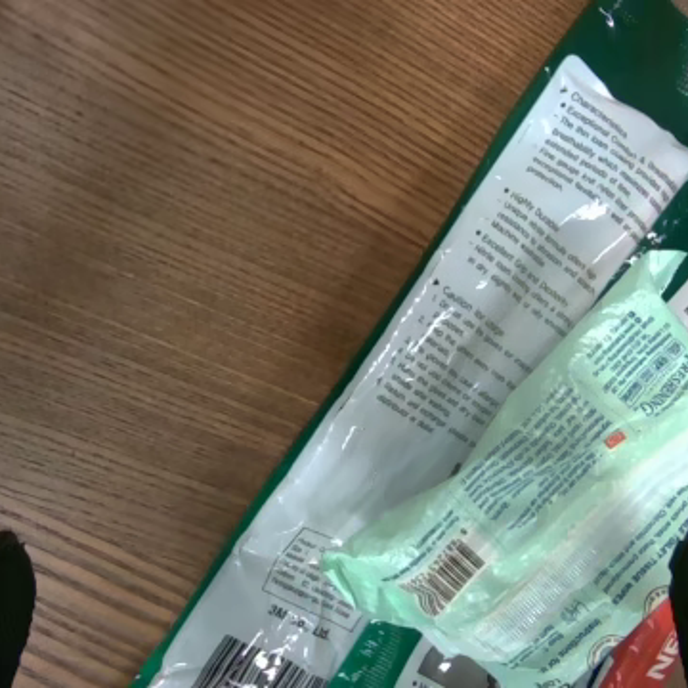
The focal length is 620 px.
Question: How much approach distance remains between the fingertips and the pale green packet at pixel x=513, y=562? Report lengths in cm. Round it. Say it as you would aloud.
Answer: five centimetres

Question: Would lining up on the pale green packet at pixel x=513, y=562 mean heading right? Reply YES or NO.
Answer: YES

